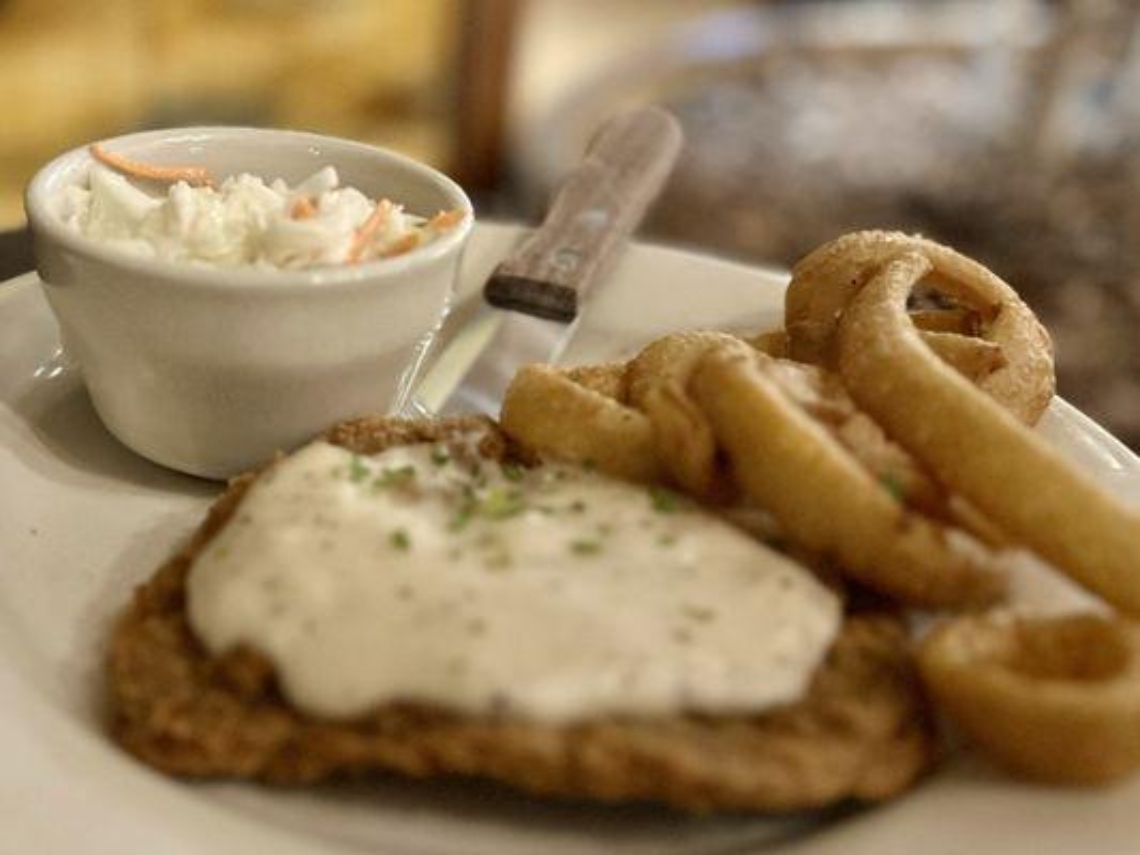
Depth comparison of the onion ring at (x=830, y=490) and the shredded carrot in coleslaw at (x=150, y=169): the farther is the shredded carrot in coleslaw.
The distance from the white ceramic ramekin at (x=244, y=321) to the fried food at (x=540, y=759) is 12.0 centimeters.
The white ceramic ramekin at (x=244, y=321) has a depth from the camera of 41.5 centimeters.
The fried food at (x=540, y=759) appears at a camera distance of 34.1 centimeters.
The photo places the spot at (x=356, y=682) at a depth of 35.0 centimeters.
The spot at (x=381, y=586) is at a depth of 36.2 centimeters.
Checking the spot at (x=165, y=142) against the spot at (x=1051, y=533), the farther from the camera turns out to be the spot at (x=165, y=142).
